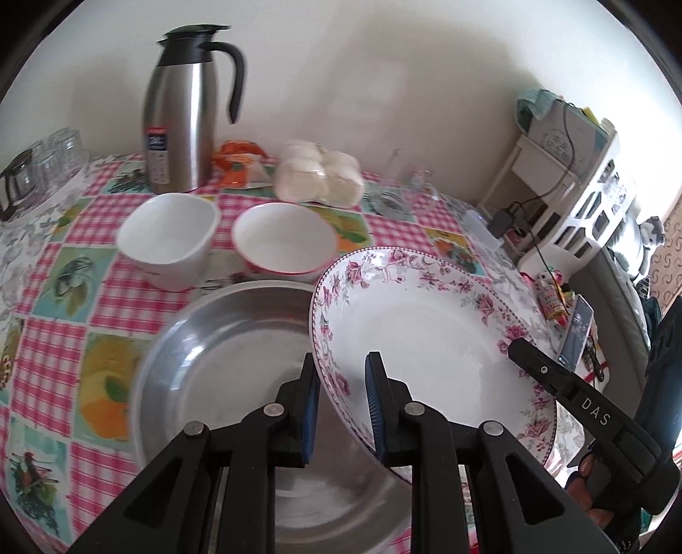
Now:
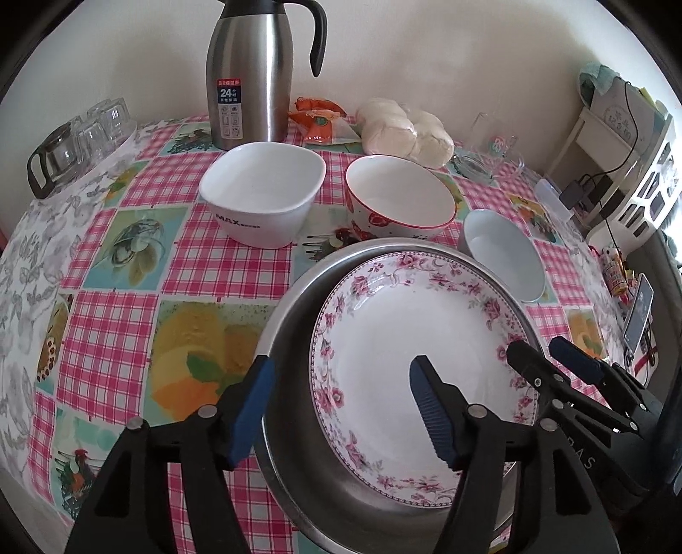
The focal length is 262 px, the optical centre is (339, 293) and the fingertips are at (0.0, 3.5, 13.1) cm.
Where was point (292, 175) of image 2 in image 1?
[189, 227]
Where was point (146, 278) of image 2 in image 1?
[79, 311]
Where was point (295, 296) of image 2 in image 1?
[164, 336]
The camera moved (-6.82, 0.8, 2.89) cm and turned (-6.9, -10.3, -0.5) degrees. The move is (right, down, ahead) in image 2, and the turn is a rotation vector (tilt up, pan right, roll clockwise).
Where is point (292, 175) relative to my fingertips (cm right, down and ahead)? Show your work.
Same point in image 1: (189, 227)
Lens distortion: too large to triangulate
Estimated depth ≈ 25.4 cm
Right of the camera ≈ -5.0 cm
Down from the camera ≈ -12.4 cm
From the fingertips = (right, down, depth) − fingertips = (-5.0, -12.4, 25.4) − (0.0, 3.5, 13.1) = (-5.0, -15.9, 12.3) cm
Would the fingertips close on that exact spot? no
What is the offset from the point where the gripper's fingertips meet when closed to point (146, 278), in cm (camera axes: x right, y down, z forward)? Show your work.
Same point in image 1: (79, 311)
Lens distortion: too large to triangulate
Estimated depth ≈ 20.5 cm
Right of the camera ≈ -18.9 cm
Down from the camera ≈ -1.4 cm
From the fingertips = (right, down, depth) − fingertips = (-18.9, -1.4, 20.5) − (0.0, 3.5, 13.1) = (-18.9, -4.9, 7.4) cm
Would the fingertips close on that exact spot? no
